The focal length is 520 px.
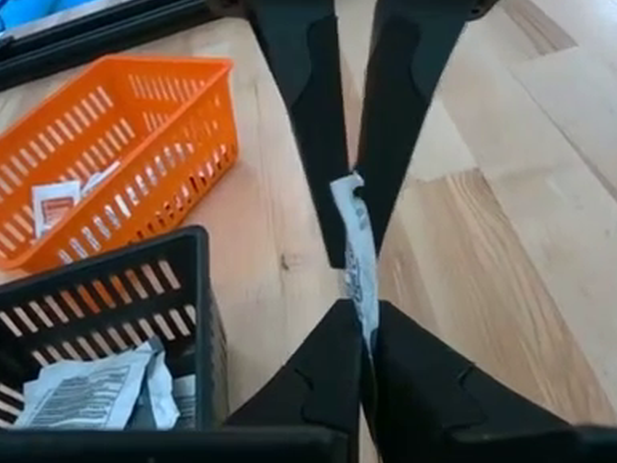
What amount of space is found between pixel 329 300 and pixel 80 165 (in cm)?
20.1

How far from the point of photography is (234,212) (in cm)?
28.7

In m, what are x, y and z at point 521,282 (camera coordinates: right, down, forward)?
(0.086, 0.021, 0.206)

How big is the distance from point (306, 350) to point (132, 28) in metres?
0.491

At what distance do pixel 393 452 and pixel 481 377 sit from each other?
0.022 metres

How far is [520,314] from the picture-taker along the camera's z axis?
0.196m

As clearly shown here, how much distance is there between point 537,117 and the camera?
272 millimetres

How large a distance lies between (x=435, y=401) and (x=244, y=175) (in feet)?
0.840

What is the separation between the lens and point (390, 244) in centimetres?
24.0

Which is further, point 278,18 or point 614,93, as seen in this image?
point 614,93

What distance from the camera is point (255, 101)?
0.364 meters

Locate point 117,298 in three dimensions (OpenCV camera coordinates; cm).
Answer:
(-7.7, 2.7, 21.0)

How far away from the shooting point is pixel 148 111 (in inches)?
13.69

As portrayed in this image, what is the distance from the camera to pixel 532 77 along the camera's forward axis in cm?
29.7

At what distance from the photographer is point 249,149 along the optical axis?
1.065 feet

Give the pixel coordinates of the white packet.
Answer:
(361,300)

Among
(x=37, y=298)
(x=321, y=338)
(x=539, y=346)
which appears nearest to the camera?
(x=321, y=338)

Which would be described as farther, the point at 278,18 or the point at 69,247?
the point at 69,247
